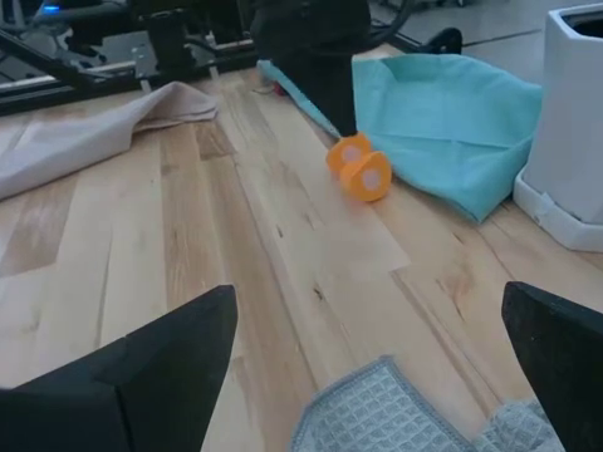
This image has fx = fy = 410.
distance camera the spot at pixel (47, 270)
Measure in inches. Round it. Close to 13in.
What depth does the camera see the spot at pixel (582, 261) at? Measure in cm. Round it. About 27cm from the camera.
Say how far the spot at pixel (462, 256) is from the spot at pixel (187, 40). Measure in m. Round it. roughly 0.57m
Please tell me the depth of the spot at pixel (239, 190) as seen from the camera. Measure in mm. The depth is 401mm.
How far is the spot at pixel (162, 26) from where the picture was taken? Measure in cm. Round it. Depth: 63cm.
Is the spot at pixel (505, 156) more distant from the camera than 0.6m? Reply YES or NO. NO
